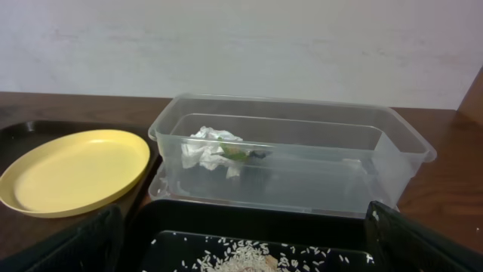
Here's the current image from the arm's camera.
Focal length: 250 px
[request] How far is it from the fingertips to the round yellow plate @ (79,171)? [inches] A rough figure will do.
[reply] Around 14 in.
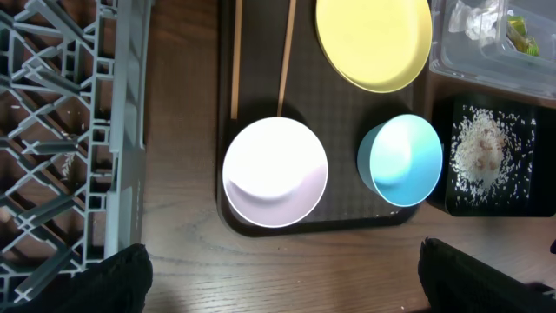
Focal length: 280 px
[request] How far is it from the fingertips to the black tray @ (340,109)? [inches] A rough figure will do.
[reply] Around 12 in.
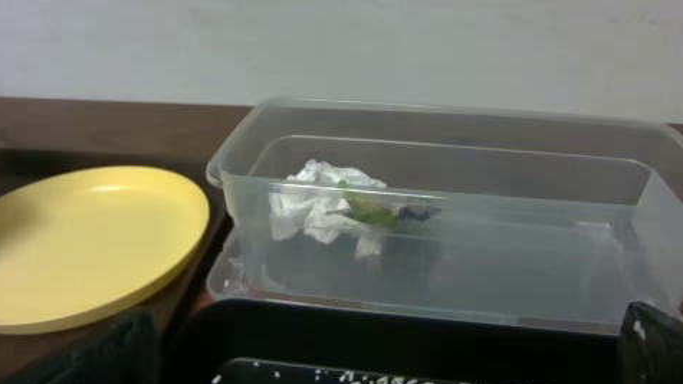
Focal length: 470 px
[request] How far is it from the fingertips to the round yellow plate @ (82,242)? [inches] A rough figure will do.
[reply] Around 14 in.
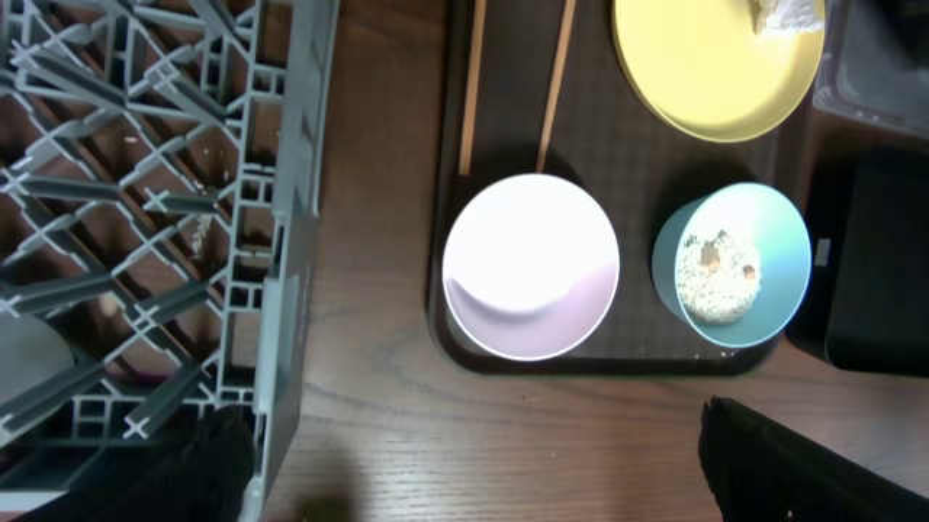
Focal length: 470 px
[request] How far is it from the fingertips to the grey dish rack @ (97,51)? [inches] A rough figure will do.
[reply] Around 13 in.
